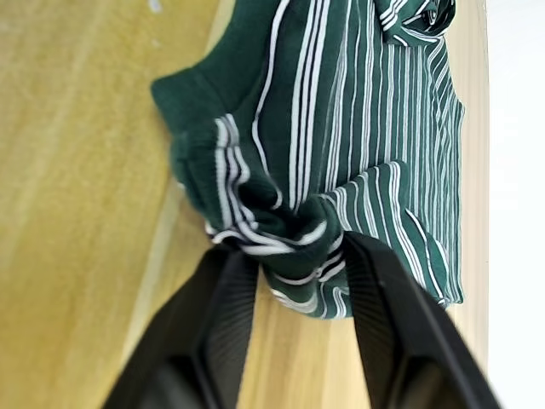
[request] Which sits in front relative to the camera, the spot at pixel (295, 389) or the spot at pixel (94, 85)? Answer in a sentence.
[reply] Of the spot at pixel (295, 389) and the spot at pixel (94, 85), the one in front from the camera's view is the spot at pixel (94, 85).
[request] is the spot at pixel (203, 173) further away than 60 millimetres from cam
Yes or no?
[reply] yes
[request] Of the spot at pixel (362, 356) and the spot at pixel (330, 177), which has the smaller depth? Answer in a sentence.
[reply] Of the spot at pixel (362, 356) and the spot at pixel (330, 177), the lower depth value goes to the spot at pixel (362, 356).
